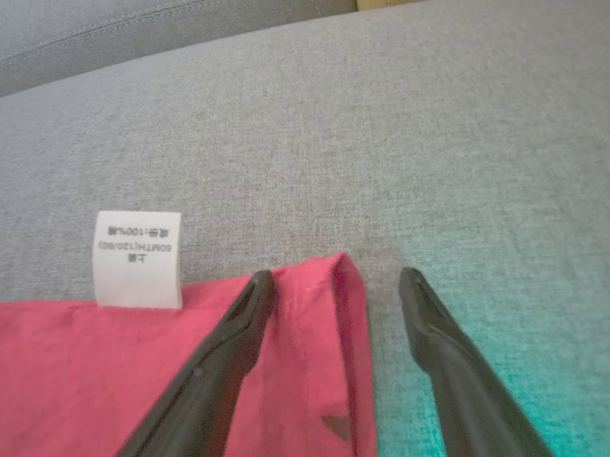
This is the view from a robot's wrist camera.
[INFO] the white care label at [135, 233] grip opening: 2.7 centimeters.
